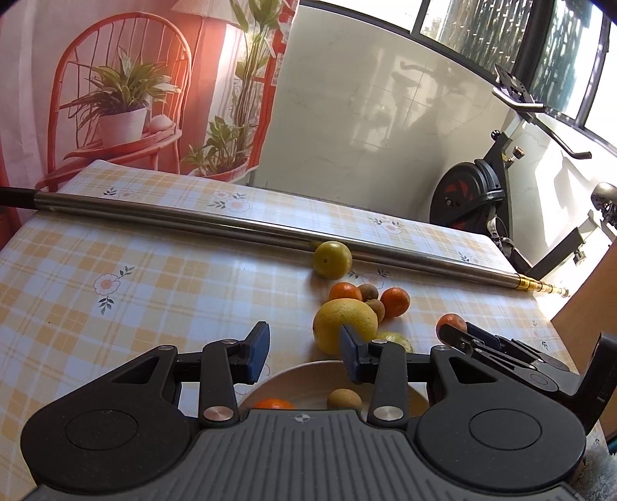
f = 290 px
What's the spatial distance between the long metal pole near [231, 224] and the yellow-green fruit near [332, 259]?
13.1 cm
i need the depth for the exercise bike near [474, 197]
110.2 cm
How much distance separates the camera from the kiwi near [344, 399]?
20.8 cm
